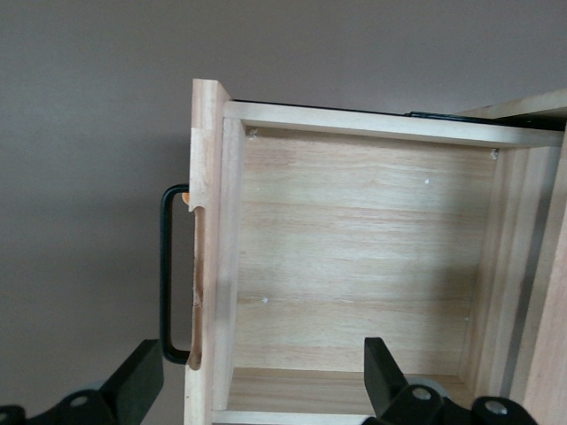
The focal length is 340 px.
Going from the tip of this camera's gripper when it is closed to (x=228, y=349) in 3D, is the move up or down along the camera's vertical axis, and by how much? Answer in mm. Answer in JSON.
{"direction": "down", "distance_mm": 72}

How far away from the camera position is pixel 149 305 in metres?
0.584

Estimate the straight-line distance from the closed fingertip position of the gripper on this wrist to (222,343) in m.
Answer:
0.158

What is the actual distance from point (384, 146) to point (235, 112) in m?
0.158

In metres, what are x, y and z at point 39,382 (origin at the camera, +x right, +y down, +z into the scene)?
(-0.432, 0.288, 0.599)

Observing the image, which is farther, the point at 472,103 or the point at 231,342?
the point at 472,103

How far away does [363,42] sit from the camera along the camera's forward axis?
20.73 inches

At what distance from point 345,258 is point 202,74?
36.3 centimetres

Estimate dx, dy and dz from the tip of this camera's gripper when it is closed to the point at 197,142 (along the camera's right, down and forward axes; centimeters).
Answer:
(-5.0, -10.4, 7.5)

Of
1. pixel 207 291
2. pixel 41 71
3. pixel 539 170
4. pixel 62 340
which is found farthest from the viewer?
pixel 62 340

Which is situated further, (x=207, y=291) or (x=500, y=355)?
(x=500, y=355)

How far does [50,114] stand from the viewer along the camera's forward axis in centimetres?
52.5

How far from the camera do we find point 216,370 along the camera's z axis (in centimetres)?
30.1

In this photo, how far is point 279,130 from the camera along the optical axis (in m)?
0.336

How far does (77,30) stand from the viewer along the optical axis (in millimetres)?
508

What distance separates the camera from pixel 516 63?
0.542 meters

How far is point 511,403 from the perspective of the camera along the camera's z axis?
95mm

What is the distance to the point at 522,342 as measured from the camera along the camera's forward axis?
0.273 metres

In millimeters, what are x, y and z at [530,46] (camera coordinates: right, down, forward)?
(384, -269, 538)

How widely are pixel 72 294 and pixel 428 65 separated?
69.1cm

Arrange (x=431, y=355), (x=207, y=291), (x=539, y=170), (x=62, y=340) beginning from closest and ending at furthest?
1. (x=207, y=291)
2. (x=539, y=170)
3. (x=431, y=355)
4. (x=62, y=340)

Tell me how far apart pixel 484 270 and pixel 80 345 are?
2.075 ft

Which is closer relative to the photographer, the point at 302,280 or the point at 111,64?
the point at 302,280

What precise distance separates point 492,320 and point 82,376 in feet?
2.119

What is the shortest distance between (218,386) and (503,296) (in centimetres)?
28.1

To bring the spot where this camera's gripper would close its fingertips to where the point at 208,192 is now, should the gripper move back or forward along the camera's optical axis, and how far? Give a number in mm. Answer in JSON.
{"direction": "forward", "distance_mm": 82}

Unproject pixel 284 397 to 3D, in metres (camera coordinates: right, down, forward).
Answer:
(-0.001, 0.180, 0.341)
